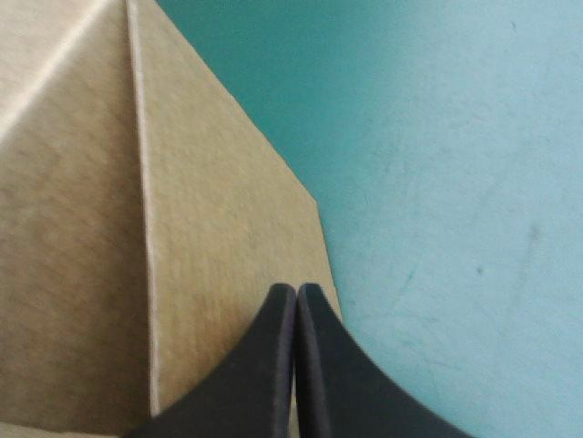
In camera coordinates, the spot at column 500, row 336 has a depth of 23.9 centimeters.
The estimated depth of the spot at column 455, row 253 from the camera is 26.1 centimeters.
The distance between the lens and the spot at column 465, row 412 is 22.9 centimeters.
